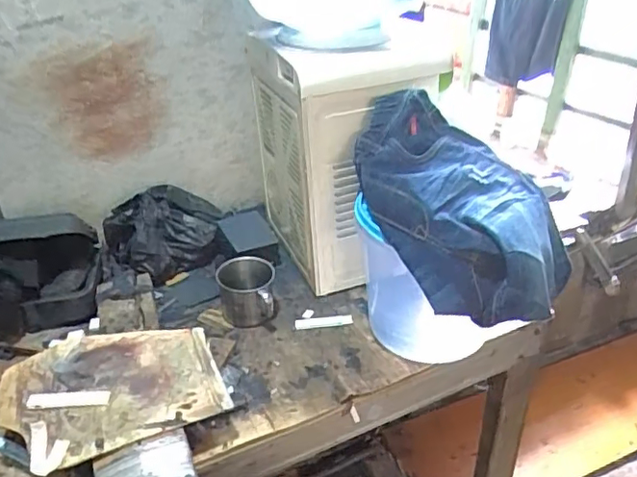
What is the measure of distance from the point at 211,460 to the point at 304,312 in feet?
0.838

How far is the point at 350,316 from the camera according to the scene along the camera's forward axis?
852 millimetres

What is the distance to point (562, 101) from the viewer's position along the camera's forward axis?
2084 mm

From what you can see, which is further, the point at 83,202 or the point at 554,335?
the point at 554,335

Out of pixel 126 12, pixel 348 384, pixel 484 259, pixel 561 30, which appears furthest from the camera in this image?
pixel 561 30

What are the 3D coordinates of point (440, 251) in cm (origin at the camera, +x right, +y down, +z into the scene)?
(13.2, 1.4, 63.1)

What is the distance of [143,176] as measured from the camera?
1028mm

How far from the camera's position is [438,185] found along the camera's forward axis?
0.670m

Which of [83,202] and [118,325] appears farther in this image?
[83,202]

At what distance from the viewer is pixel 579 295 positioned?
79.15 inches

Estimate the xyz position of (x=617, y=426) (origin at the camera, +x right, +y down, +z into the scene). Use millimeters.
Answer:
(867, 546, 1695)

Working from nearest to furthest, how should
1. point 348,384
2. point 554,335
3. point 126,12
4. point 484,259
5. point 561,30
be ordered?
1. point 484,259
2. point 348,384
3. point 126,12
4. point 554,335
5. point 561,30

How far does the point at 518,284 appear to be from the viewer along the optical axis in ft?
2.002

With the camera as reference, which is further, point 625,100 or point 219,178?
point 625,100

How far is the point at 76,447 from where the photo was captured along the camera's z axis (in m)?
0.614

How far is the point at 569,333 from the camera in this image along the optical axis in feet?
6.414

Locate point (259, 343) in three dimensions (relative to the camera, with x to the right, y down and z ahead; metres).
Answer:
(-0.083, 0.148, 0.821)

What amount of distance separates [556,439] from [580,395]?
178mm

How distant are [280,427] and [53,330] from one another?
1.146 ft

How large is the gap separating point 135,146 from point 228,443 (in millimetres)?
548

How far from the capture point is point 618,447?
1632 mm

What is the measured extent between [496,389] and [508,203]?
37.1 centimetres

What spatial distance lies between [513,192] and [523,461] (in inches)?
45.51
